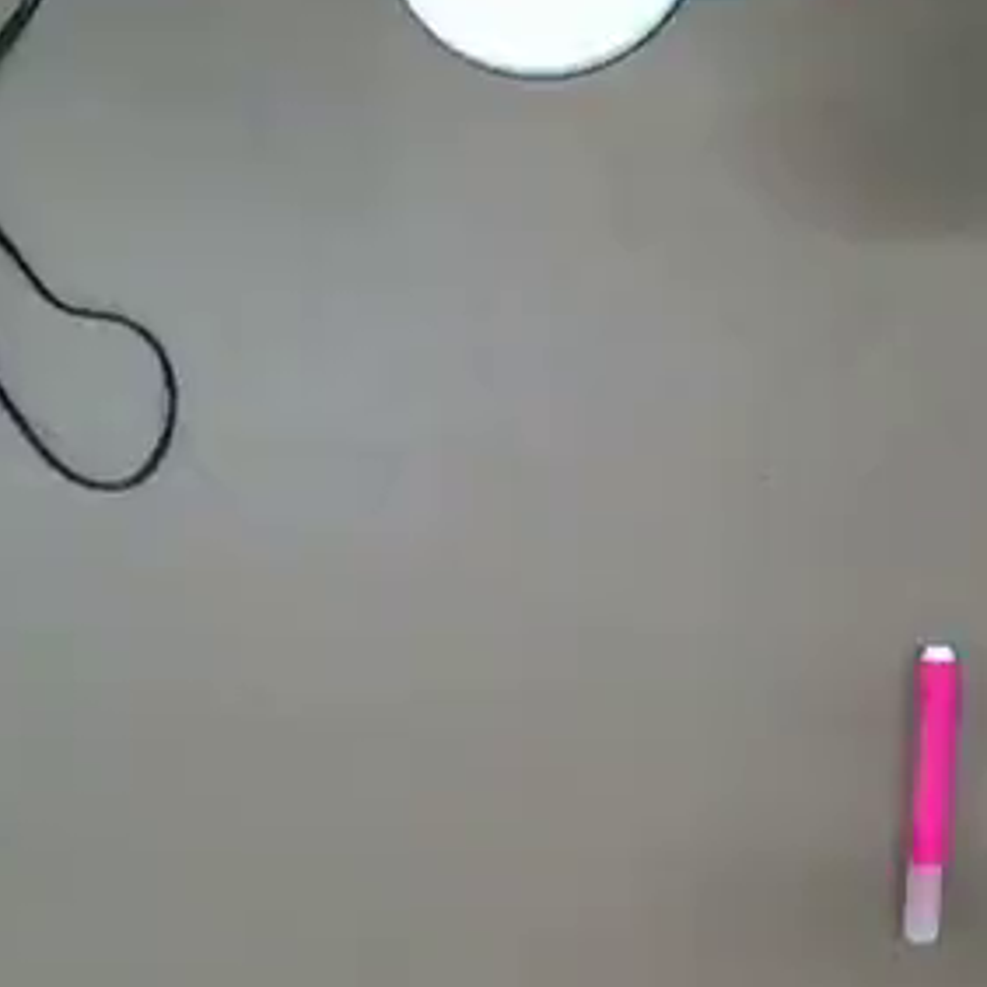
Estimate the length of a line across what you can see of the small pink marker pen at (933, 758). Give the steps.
Real span ≈ 13.3 cm
Edges: (922, 943), (941, 647)
Apparent span = √((941 - 922)² + (943 - 647)²) = 297 px
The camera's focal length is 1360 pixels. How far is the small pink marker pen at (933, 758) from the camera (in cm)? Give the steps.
Distance = focal length × real span / apparent span = 1360 × 13.3 / 297 = 60.9 cm
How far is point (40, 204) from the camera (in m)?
0.594
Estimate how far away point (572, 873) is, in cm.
62.1
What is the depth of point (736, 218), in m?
0.585
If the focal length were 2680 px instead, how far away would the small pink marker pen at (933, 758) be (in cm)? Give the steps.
Distance = focal length × real span / apparent span = 2680 × 13.3 / 297 = 120.0 cm
